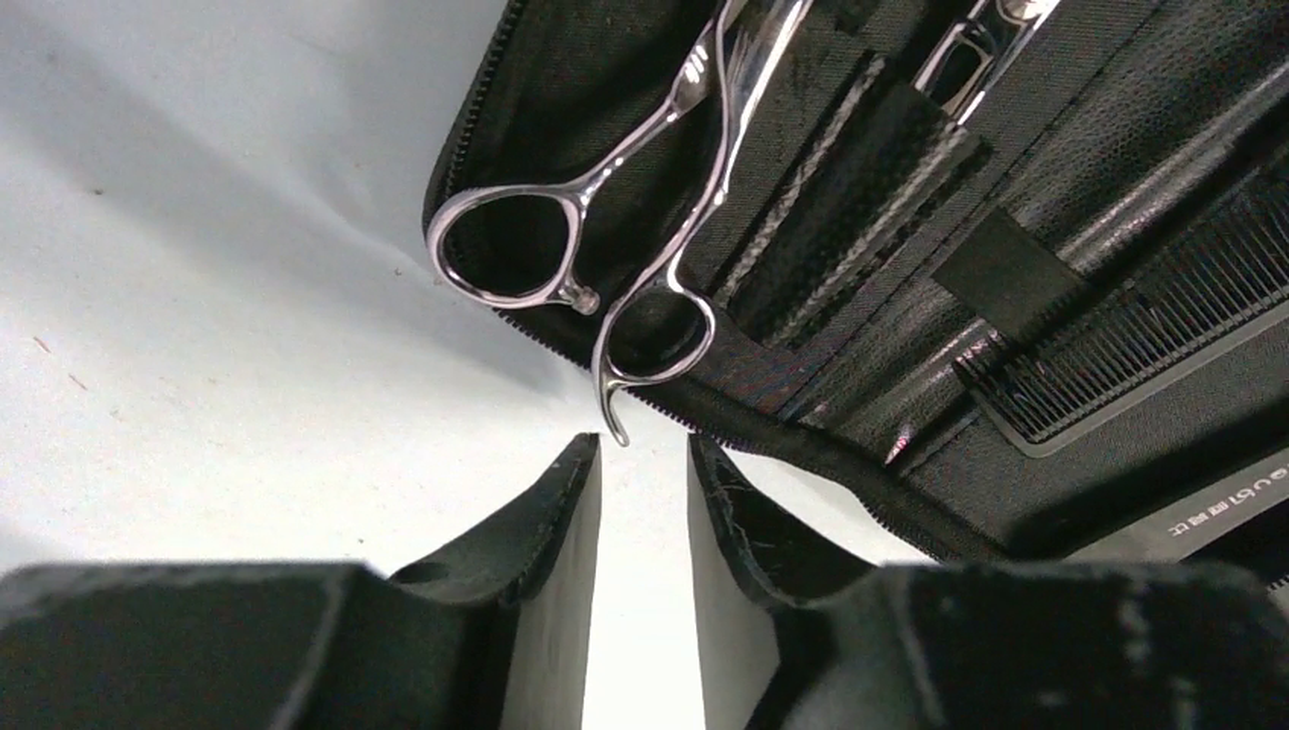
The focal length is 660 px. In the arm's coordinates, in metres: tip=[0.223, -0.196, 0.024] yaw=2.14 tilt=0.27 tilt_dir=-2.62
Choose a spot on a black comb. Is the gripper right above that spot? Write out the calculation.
Black comb: at (1201, 300)
Spot straight below the gripper: (641, 411)
Offset right in the picture ≈ 0.108 m
Offset up in the picture ≈ 0.039 m
Picture right, in the arm's axes = (cos(yaw), sin(yaw)) = (cos(2.14), sin(2.14)) = (-0.539, 0.842)
Picture up, in the arm's axes = (-sin(yaw), cos(yaw)) = (-0.842, -0.539)
Move = offset right · picture right + offset up · picture up = 0.108 · (-0.539, 0.842) + 0.039 · (-0.842, -0.539) = (-0.091, 0.070) m
New position = tip + move = (0.223, -0.196) + (-0.091, 0.070) = (0.132, -0.126) m
Distance to move = √((-0.091)² + 0.070²) = 0.115 m
Lined up (within 0.02 m)? 0.115 ≥ 0.02, so no
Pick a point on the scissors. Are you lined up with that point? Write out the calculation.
Scissors: at (736, 53)
Spot straight below the gripper: (641, 411)
Offset right in the picture ≈ 0.015 m
Offset up in the picture ≈ 0.082 m
Picture right, in the arm's axes = (cos(yaw), sin(yaw)) = (cos(2.14), sin(2.14)) = (-0.539, 0.842)
Picture up, in the arm's axes = (-sin(yaw), cos(yaw)) = (-0.842, -0.539)
Move = offset right · picture right + offset up · picture up = 0.015 · (-0.539, 0.842) + 0.082 · (-0.842, -0.539) = (-0.077, -0.032) m
New position = tip + move = (0.223, -0.196) + (-0.077, -0.032) = (0.146, -0.228) m
Distance to move = √((-0.077)² + (-0.032)²) = 0.083 m
Lined up (within 0.02 m)? 0.083 ≥ 0.02, so no
